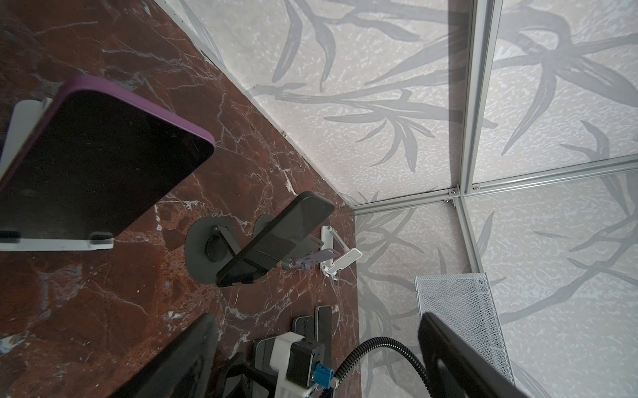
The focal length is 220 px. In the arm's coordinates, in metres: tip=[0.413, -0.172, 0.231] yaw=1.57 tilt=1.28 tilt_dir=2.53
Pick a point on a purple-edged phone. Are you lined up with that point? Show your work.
Purple-edged phone: pixel (109, 151)
Where the gripper would land if lowered vertically: (82, 321)
Gap right in the picture ~ -0.058 m, ignoring height (the point only appears right of the landing spot because of the viewpoint)
Gap up in the picture ~ 0.080 m
Picture right, in the arm's axes = (cos(yaw), sin(yaw)) = (cos(1.57), sin(1.57)) = (0.001, 1.000)
Picture up, in the arm's axes = (-sin(yaw), cos(yaw)) = (-1.000, 0.001)
Move = gap right * picture right + gap up * picture up = -0.058 * (0.001, 1.000) + 0.080 * (-1.000, 0.001) = (-0.080, -0.058) m
New position = tip + move = (0.413, -0.172) + (-0.080, -0.058) = (0.333, -0.230) m
Length of the move = sqrt((-0.080)**2 + (-0.058)**2) = 0.099 m
Lined up (within 0.02 m)? 0.099 >= 0.02, so no
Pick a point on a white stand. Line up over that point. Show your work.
White stand: pixel (58, 245)
Where the gripper would land if lowered vertically: (82, 321)
Gap right in the picture ~ -0.034 m
Gap up in the picture ~ 0.051 m
Picture right, in the arm's axes = (cos(yaw), sin(yaw)) = (cos(1.57), sin(1.57)) = (0.001, 1.000)
Picture up, in the arm's axes = (-sin(yaw), cos(yaw)) = (-1.000, 0.001)
Move = gap right * picture right + gap up * picture up = -0.034 * (0.001, 1.000) + 0.051 * (-1.000, 0.001) = (-0.051, -0.034) m
New position = tip + move = (0.413, -0.172) + (-0.051, -0.034) = (0.362, -0.206) m
Length of the move = sqrt((-0.051)**2 + (-0.034)**2) = 0.061 m
Lined up to begin with (within 0.02 m)? 0.061 >= 0.02, so no
